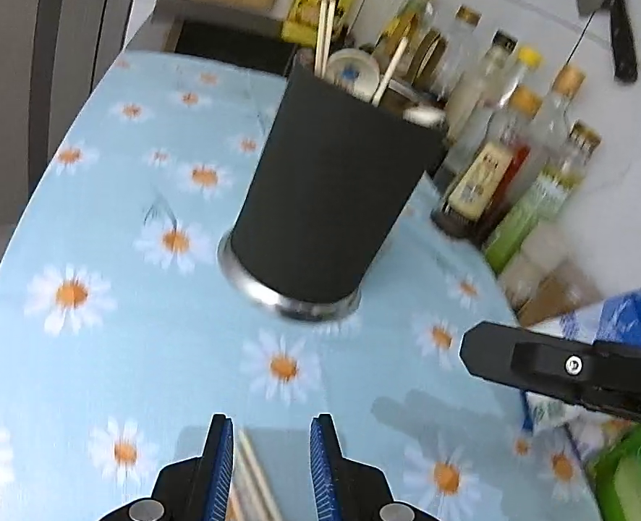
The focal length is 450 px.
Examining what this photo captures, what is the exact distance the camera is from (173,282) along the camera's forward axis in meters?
0.304

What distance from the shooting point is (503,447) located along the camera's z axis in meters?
0.304

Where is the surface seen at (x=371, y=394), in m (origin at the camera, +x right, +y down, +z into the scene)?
(0.036, 0.091, 0.296)

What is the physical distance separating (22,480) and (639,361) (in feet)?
0.837

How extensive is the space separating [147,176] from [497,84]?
461 millimetres

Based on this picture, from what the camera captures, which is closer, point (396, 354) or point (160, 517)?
point (160, 517)

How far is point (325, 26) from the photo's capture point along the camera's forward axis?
279mm

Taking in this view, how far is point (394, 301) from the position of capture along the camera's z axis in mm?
385

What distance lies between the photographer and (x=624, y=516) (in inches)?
10.48

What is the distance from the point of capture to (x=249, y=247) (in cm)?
31.4

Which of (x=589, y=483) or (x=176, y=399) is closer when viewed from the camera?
(x=176, y=399)

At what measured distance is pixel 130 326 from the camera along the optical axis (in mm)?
260

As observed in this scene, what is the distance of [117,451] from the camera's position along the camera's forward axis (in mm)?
197

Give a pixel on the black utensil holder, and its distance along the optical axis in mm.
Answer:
[334,196], 268 mm

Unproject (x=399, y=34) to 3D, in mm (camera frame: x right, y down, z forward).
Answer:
(138, -378, 670)

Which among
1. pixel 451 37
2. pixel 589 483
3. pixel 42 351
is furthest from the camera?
pixel 451 37

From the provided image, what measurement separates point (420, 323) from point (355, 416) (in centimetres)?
12.7

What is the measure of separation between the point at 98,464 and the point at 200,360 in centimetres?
9.3
